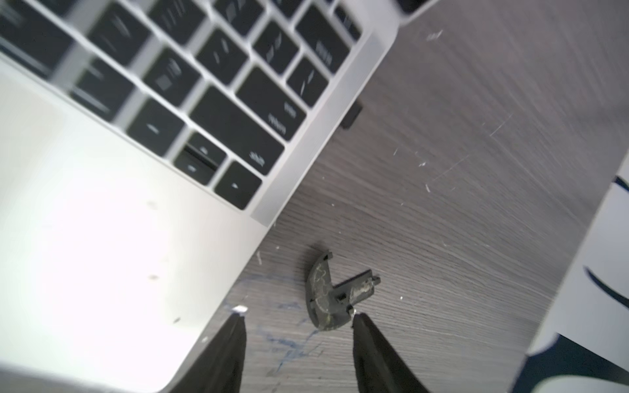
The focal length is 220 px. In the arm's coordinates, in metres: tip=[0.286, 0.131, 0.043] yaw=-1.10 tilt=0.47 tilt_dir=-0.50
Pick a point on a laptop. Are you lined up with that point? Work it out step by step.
Laptop: at (102, 238)
Where the gripper would land: (279, 276)
Error right in the picture ~ -0.076 m
Error up in the picture ~ 0.034 m
Picture right, in the arm's axes = (cos(yaw), sin(yaw)) = (cos(-1.10), sin(-1.10)) = (0.454, -0.891)
Picture up, in the arm's axes = (-sin(yaw), cos(yaw)) = (0.891, 0.454)
Move = error right * picture right + error up * picture up = -0.076 * (0.454, -0.891) + 0.034 * (0.891, 0.454) = (-0.004, 0.083) m
Goal = tip + move = (0.286, 0.131) + (-0.004, 0.083) = (0.282, 0.214) m
Distance to move = sqrt((-0.004)**2 + 0.083**2) = 0.083 m
Lined up (within 0.02 m)? 0.083 >= 0.02, so no
